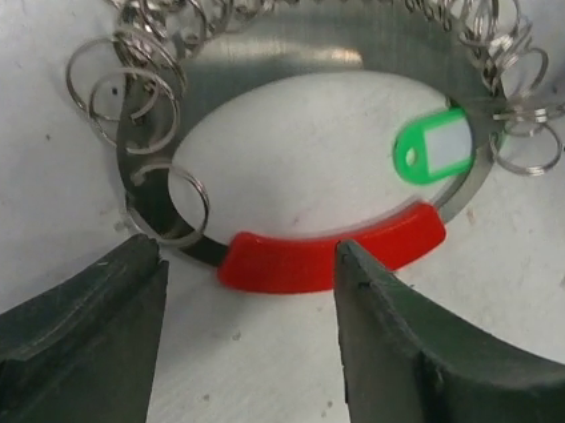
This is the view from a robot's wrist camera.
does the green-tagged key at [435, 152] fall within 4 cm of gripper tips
no
